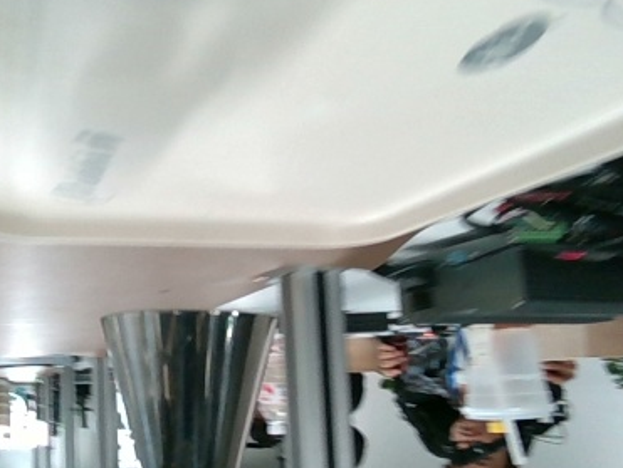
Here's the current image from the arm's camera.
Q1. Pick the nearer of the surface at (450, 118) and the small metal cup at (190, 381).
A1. small metal cup at (190, 381)

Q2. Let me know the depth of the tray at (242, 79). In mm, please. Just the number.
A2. 193

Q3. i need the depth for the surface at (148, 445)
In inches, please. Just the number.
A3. 5.2

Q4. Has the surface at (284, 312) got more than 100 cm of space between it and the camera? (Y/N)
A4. N.

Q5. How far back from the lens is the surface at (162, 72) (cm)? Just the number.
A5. 18.4

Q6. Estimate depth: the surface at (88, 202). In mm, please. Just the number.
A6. 296

